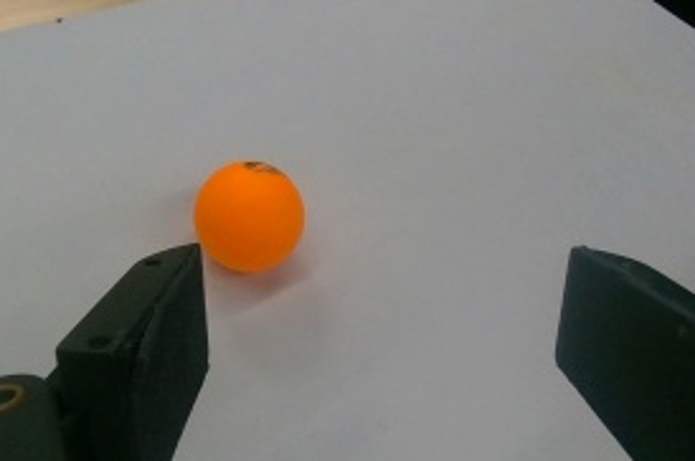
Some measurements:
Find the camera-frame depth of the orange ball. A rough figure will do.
0.19 m.
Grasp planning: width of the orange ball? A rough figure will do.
I'd estimate 0.04 m.
